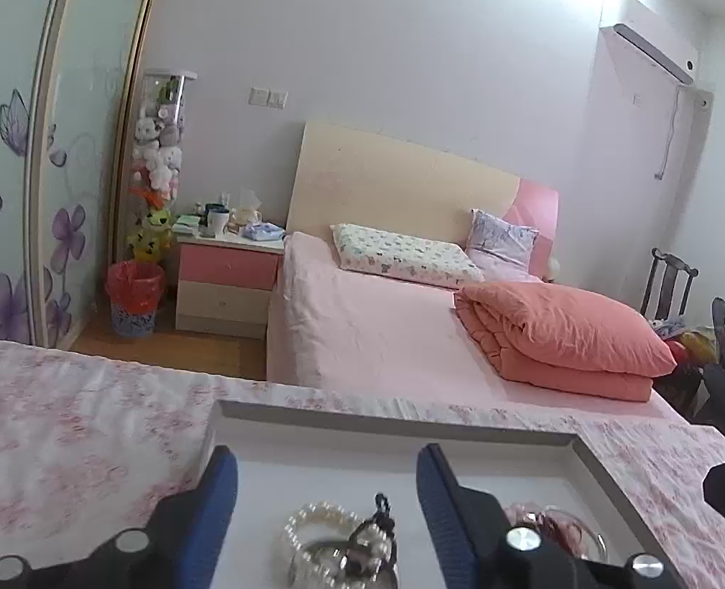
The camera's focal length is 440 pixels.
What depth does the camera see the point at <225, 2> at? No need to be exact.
About 6 feet from the camera.
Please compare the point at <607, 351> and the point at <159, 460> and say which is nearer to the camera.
the point at <159, 460>
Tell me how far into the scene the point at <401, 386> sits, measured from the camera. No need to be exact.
It's 4 feet away.
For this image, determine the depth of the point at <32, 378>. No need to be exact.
Its depth is about 1 foot.
